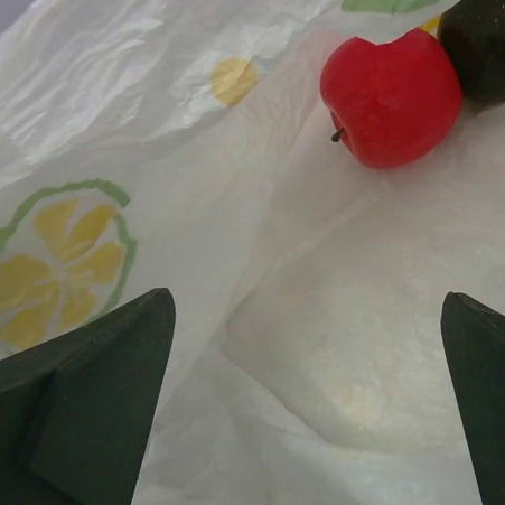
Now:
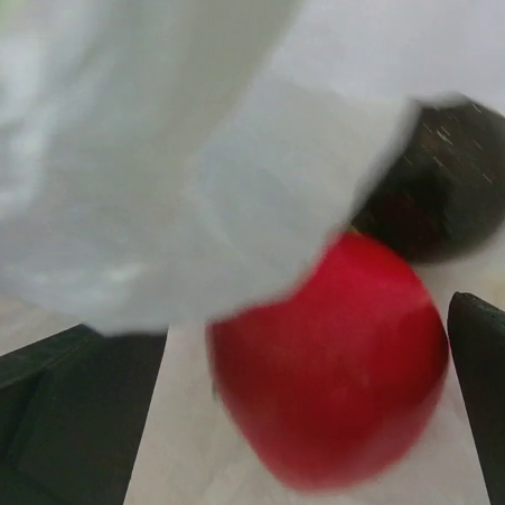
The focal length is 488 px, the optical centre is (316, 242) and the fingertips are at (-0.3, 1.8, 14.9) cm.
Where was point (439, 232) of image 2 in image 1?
[491, 83]
